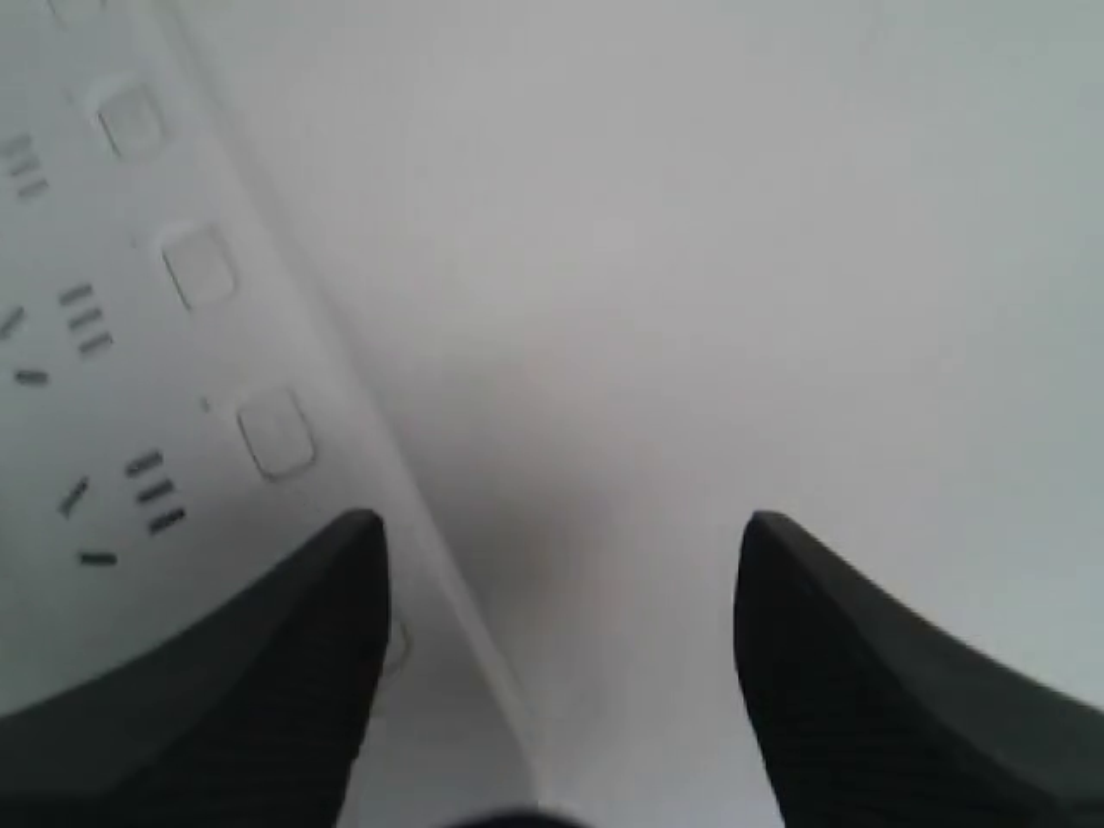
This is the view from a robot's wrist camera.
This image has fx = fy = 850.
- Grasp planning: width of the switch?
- 1.2cm
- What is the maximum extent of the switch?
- 1.7cm
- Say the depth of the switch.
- 16.4cm
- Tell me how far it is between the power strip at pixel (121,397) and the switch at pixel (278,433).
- 3.2cm
